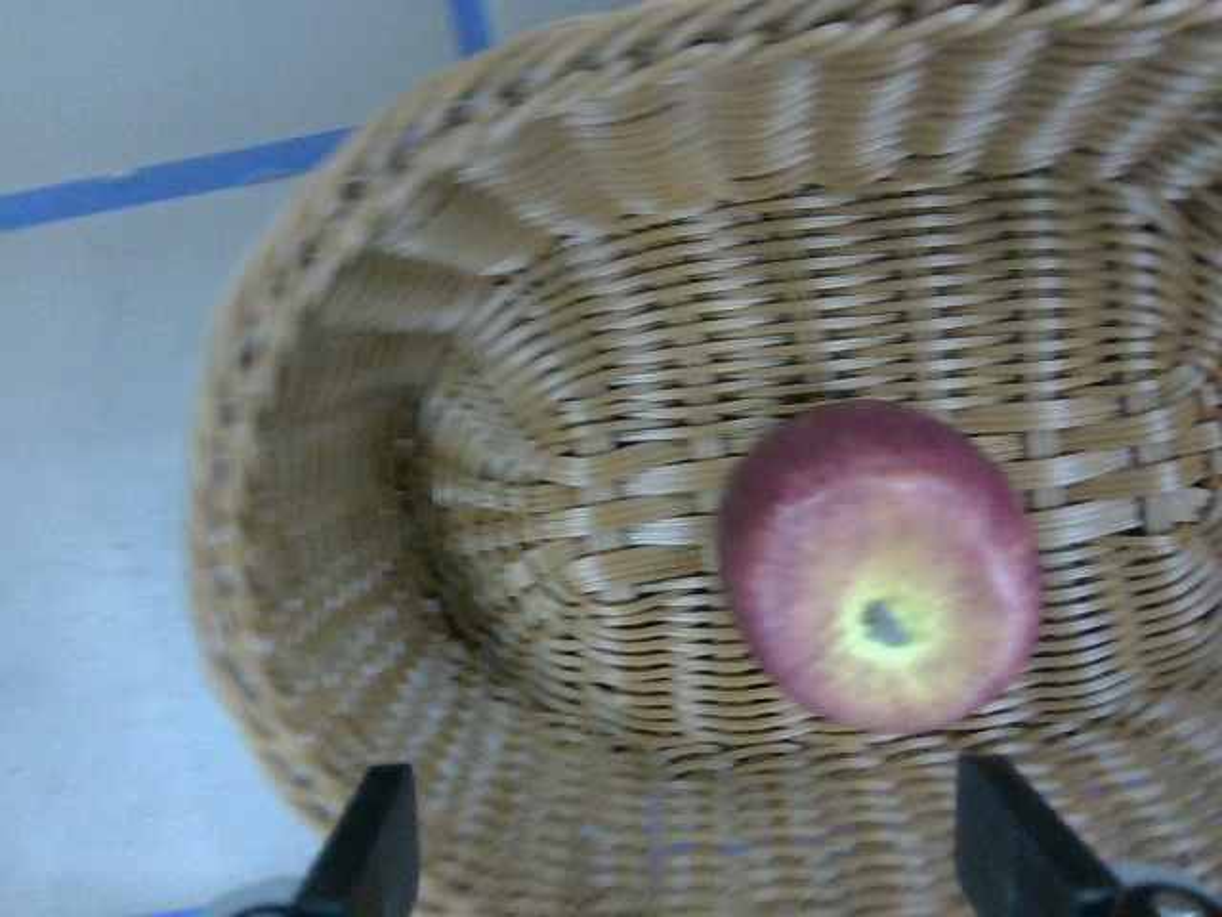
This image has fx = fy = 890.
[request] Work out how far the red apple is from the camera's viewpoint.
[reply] 19.0 centimetres.
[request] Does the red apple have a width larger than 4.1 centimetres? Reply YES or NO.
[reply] YES.
